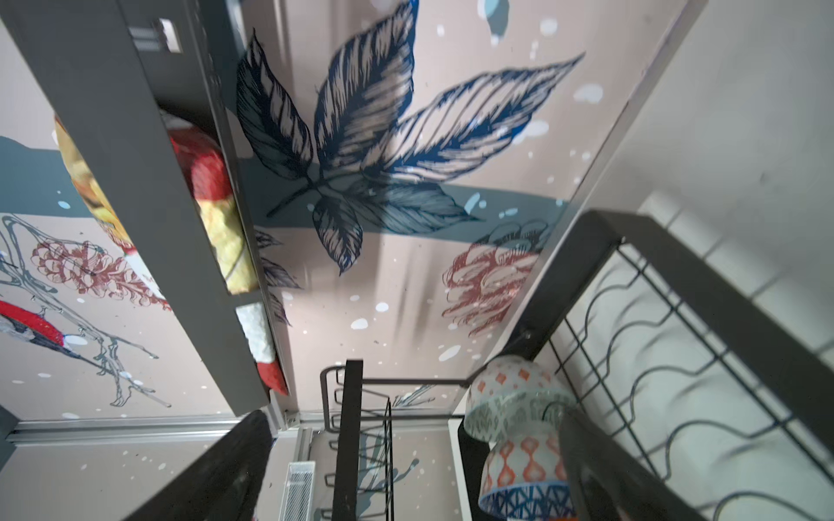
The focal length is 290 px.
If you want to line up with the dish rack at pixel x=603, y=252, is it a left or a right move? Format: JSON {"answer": "right"}
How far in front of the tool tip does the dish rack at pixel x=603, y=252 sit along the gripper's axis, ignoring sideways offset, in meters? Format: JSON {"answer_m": 0.170}
